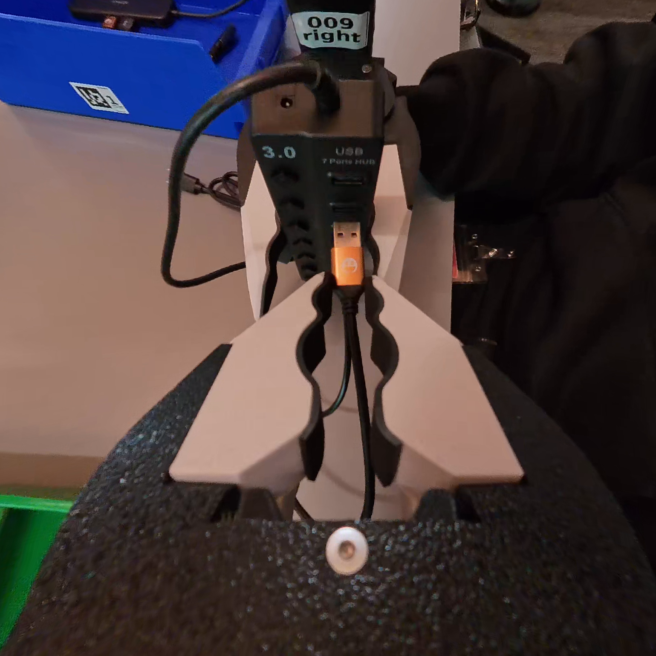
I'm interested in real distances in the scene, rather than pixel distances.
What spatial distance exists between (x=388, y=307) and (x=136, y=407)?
0.25 m

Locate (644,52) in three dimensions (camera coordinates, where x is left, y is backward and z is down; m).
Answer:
(-0.254, -0.248, -0.222)

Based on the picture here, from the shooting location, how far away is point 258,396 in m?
0.08

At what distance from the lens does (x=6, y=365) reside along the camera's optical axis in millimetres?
303

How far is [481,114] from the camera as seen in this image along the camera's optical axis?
10.55 inches

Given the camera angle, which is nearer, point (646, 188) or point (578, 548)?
point (578, 548)

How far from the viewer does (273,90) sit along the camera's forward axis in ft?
0.36

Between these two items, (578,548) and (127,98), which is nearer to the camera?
(578,548)

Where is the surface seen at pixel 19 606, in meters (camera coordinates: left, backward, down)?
(0.203, -0.252, 0.184)

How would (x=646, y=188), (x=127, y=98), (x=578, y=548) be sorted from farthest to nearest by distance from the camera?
(x=127, y=98) → (x=646, y=188) → (x=578, y=548)

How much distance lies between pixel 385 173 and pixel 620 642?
0.19 m

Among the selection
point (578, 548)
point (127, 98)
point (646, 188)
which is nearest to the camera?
point (578, 548)

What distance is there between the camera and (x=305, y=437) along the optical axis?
2.84 inches

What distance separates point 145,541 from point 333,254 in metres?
0.12

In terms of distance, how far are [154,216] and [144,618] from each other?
0.35m

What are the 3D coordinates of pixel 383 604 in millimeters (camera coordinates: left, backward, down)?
(-8, -46, 36)

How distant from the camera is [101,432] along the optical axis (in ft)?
0.93

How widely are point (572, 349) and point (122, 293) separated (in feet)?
1.22

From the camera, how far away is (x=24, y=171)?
359 mm

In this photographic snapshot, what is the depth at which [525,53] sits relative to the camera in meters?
1.22

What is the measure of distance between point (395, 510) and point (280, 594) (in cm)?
23.3

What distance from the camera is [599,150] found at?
283mm
